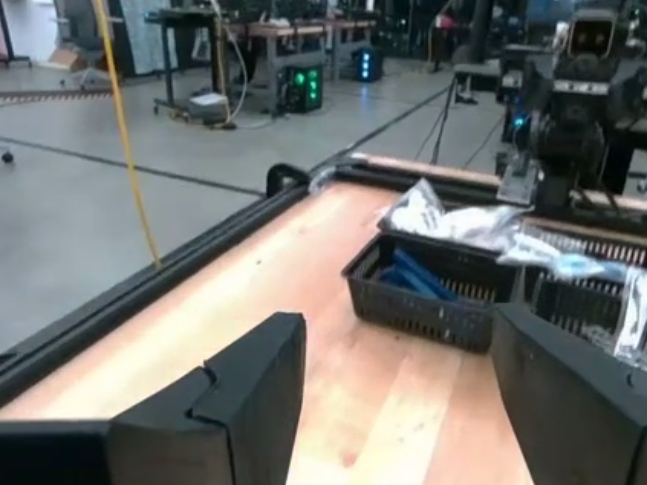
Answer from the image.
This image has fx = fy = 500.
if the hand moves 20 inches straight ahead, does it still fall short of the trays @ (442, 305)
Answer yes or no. no
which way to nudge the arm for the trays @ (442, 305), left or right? right
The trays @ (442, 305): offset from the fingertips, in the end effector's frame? right: 2.7 inches, down: 5.9 inches and forward: 11.3 inches
